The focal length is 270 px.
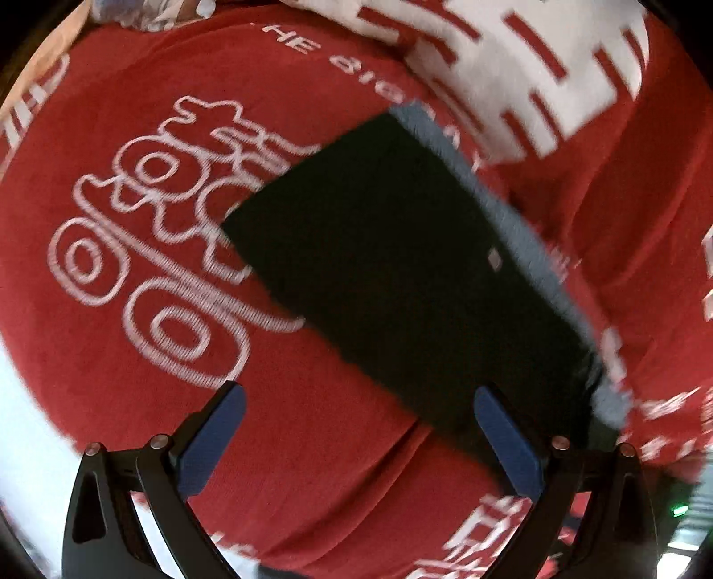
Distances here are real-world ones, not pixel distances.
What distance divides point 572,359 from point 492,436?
24.0 cm

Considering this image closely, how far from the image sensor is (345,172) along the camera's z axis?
16.5 centimetres

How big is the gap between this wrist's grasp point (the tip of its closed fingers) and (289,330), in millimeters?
59

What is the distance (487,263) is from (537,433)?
0.166 m

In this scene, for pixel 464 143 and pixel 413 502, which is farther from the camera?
pixel 464 143

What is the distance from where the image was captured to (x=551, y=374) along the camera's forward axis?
0.226 m

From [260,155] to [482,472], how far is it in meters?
0.330

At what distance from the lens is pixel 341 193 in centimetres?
16.3

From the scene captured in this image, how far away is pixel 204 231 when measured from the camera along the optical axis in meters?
0.150

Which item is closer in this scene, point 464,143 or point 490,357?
point 490,357

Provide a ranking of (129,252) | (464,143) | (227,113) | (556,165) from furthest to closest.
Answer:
(464,143) → (556,165) → (227,113) → (129,252)

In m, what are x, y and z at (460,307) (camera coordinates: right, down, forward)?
(0.075, 0.003, 0.195)

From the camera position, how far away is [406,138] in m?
0.183

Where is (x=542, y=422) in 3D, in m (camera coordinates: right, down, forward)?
(0.192, 0.124, 0.220)

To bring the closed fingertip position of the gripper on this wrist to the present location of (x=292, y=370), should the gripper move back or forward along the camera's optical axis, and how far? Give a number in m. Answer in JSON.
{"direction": "forward", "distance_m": 0.036}

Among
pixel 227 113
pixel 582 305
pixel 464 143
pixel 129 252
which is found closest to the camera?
pixel 129 252

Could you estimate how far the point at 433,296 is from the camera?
0.185 metres

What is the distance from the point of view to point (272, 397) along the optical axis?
161 millimetres

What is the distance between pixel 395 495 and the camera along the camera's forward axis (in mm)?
194

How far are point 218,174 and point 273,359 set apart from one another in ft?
0.423

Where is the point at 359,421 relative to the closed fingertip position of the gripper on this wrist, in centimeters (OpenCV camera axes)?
(0.1, 4.9, 5.4)

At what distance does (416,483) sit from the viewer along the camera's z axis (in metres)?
0.198

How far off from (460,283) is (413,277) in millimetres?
43

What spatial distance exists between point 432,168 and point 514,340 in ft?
0.529

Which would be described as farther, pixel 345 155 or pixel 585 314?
pixel 585 314

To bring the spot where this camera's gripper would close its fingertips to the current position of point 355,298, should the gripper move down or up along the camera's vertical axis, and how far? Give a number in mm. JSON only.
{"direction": "up", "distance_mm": 38}

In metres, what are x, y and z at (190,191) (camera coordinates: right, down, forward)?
(-0.111, -0.074, 0.146)
